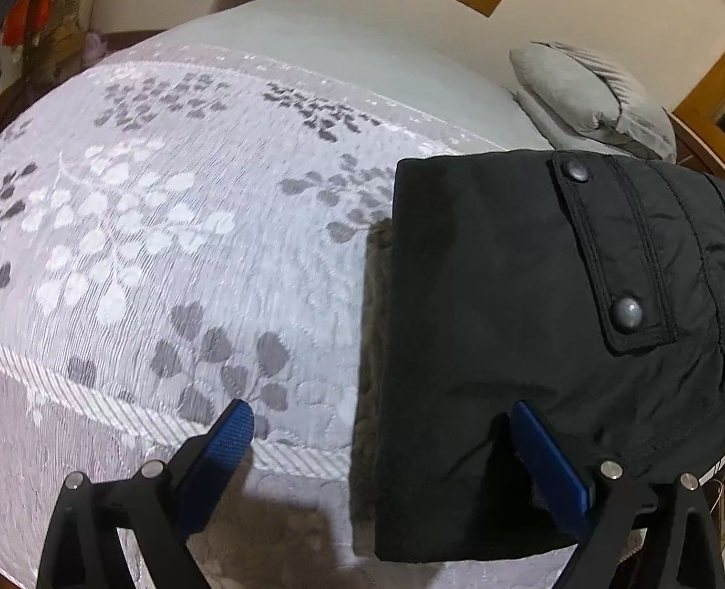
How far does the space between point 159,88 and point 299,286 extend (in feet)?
1.136

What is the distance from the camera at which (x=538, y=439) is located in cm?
8.4

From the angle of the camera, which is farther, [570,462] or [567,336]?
[567,336]

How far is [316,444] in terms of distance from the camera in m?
0.157

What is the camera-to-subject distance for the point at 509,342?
0.131 metres

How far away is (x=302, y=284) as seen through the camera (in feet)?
0.690

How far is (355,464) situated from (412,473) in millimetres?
52

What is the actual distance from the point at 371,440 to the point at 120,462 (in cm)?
14.0

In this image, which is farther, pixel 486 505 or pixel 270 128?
pixel 270 128

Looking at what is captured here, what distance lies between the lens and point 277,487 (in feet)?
0.448

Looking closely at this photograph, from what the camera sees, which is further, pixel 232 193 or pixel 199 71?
pixel 199 71

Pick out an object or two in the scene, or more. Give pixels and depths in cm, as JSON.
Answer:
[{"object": "grey folded duvet", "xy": [590, 97], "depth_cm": 70.1}, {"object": "flowered bedspread", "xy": [144, 233], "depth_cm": 18.2}]

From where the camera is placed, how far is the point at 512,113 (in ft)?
2.969

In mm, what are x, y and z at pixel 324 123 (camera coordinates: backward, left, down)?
(-354, 48, -209)

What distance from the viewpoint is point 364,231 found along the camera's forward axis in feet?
0.868

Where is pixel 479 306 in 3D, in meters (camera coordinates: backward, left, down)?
(-0.140, -0.053, 0.005)

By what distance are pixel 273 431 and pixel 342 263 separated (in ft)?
0.420

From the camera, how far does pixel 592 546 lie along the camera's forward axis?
0.035 metres
